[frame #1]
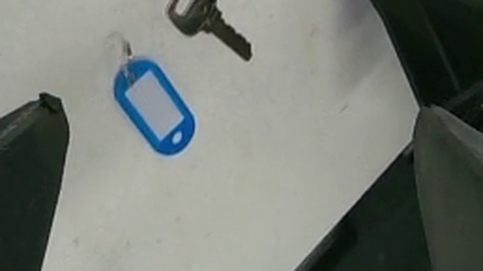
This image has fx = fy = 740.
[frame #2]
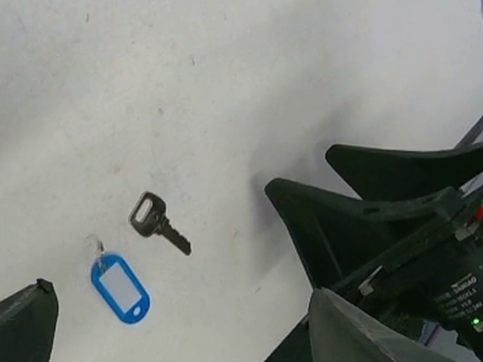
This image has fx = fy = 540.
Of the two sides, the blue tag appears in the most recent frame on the left.
